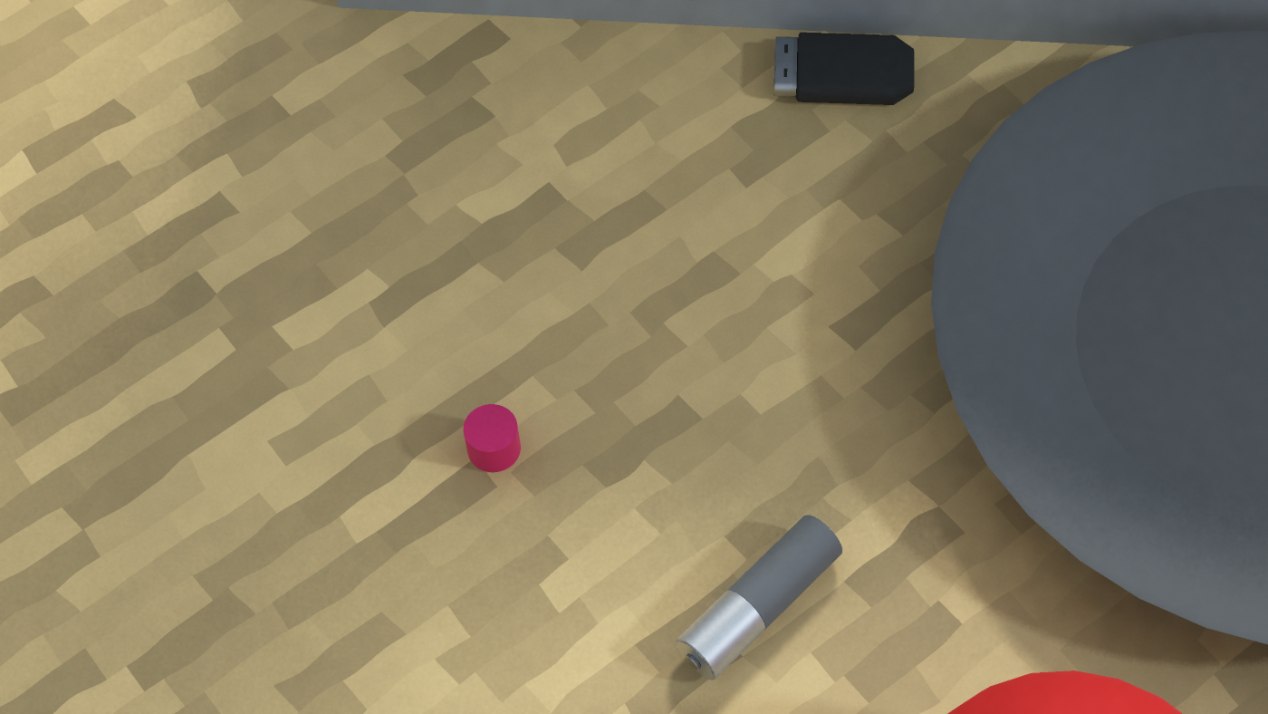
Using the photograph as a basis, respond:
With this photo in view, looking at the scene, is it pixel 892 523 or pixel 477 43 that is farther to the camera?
pixel 477 43

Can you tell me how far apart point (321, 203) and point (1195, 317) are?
0.850 ft

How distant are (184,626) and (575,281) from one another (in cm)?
14.9

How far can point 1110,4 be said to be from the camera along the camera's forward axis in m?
0.611

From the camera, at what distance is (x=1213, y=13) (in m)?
0.611

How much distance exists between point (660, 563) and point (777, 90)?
0.160m

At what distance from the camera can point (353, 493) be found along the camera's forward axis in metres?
0.554

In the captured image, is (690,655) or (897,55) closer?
(690,655)

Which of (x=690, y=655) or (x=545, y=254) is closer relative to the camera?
(x=690, y=655)

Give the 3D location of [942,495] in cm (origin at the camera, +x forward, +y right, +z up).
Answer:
(54.9, 8.5, -3.8)

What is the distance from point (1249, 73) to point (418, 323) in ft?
0.847

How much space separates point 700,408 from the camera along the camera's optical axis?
565 millimetres

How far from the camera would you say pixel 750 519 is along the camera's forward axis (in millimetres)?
547

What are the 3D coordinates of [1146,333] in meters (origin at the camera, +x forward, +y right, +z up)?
(0.569, 0.146, 0.007)

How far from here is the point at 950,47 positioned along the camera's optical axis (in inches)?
24.75

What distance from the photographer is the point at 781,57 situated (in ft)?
2.032

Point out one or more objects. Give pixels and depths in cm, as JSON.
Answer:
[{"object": "battery", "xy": [759, 597], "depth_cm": 52.0}]

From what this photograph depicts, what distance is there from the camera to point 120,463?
56.0cm
